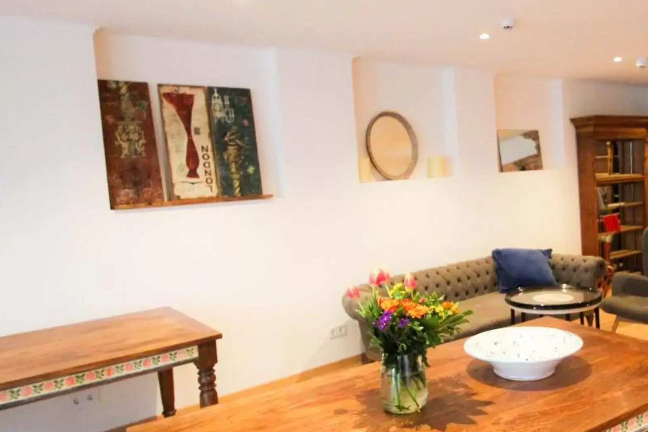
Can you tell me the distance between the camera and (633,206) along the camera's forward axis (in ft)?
21.1

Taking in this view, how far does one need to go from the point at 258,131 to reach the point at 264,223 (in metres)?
0.71

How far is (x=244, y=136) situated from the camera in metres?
4.27

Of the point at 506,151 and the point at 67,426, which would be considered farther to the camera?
the point at 506,151

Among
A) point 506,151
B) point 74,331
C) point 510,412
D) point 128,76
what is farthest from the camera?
point 506,151

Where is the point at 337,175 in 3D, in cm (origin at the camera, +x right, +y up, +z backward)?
(14, 32, -452)

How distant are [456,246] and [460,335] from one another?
1261 mm

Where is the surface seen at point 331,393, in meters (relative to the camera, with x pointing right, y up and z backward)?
(0.04, -0.62, -1.99)

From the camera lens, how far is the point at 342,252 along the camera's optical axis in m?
4.55

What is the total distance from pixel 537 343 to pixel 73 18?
3.09m

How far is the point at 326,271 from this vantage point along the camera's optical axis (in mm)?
4494

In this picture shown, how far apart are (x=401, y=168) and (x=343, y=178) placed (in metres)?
0.73

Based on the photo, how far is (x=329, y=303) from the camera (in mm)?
4505

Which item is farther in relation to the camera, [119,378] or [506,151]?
[506,151]

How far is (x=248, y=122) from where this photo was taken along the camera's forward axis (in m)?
4.29

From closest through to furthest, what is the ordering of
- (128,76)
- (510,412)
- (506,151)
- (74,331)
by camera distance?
(510,412) < (74,331) < (128,76) < (506,151)

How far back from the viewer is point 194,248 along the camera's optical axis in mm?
4041

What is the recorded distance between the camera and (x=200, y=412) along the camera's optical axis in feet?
6.46

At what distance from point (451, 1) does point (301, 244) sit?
2.09 metres

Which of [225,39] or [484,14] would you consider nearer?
[484,14]

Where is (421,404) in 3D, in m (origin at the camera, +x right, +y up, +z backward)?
(0.31, -0.60, -1.74)

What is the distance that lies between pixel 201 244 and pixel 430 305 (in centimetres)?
259

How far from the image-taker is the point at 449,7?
3.29m
